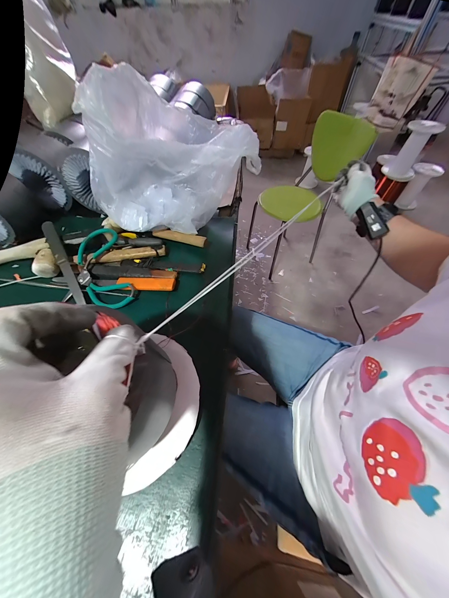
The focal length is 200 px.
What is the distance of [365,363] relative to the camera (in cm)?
26.0

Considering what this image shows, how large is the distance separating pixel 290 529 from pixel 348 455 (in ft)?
0.897

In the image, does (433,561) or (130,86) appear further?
(130,86)

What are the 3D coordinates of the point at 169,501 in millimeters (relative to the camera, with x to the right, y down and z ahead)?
(-66, 243, 236)

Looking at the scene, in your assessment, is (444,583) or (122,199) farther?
(122,199)

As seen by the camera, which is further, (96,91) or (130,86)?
(130,86)

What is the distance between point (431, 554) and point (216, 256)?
0.460 m

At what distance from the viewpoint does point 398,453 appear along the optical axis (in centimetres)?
17.2

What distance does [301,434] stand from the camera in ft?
1.192

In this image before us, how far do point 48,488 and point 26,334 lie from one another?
0.075 metres

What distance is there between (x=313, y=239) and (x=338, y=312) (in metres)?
0.808

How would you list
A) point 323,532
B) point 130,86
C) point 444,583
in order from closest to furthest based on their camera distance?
1. point 444,583
2. point 323,532
3. point 130,86

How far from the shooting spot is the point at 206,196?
0.426 m

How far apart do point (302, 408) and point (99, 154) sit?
62.1cm

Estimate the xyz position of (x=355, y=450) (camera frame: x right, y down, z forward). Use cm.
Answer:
(14.1, 16.2, 21.1)

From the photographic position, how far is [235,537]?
2.335 feet

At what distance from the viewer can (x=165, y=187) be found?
455 millimetres

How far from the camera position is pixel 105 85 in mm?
333

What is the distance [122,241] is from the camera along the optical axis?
0.456 m

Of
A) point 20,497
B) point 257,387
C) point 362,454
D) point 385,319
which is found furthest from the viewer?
point 385,319

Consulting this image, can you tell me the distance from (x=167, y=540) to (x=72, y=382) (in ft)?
0.828

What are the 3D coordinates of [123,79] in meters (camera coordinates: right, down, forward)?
(-0.184, -0.398, 0.357)

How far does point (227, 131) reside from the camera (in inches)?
14.79
